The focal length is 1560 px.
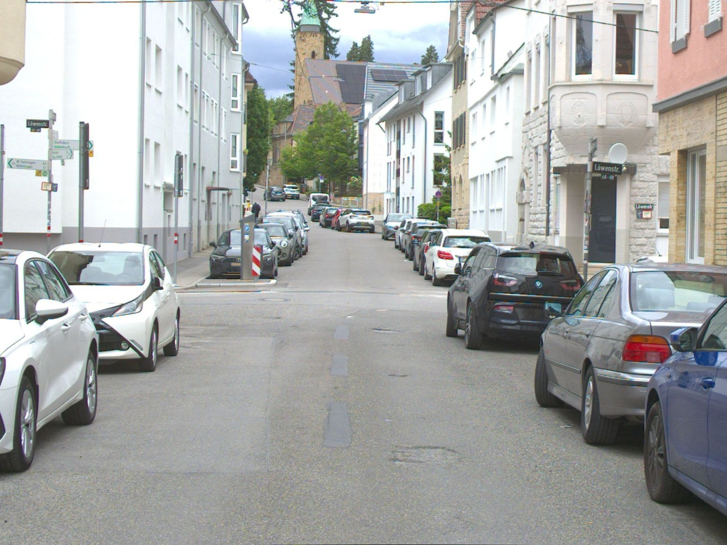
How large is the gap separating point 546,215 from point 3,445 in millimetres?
40158

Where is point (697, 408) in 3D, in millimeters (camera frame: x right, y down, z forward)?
(1768, 717, 8210)

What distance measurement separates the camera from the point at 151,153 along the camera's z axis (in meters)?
41.4

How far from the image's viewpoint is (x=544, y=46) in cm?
5012

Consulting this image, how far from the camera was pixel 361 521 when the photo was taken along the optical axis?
8468mm

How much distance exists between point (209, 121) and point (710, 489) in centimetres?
5074

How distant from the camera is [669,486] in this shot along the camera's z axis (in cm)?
920

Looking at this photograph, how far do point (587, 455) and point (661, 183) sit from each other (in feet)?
96.6

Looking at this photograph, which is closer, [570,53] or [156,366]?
[156,366]

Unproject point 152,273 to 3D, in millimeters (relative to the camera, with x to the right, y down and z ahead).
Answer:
(-2611, 7, 19309)

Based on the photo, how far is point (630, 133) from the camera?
39.7 meters

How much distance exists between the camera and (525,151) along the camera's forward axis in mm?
55655

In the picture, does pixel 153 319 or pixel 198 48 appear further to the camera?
pixel 198 48

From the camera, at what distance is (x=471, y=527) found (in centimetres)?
850

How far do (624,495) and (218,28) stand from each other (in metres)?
53.6

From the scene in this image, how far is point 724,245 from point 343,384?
9.85 meters

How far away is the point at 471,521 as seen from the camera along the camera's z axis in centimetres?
869

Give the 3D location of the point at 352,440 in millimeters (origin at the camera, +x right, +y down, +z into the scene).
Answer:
(-80, 1259, 11753)

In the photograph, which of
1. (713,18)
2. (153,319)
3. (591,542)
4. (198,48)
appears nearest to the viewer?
(591,542)

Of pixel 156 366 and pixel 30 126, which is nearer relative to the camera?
pixel 156 366

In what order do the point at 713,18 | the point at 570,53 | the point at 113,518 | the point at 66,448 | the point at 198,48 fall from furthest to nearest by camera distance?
the point at 198,48
the point at 570,53
the point at 713,18
the point at 66,448
the point at 113,518

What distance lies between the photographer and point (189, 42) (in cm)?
4975

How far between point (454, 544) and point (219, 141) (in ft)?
180
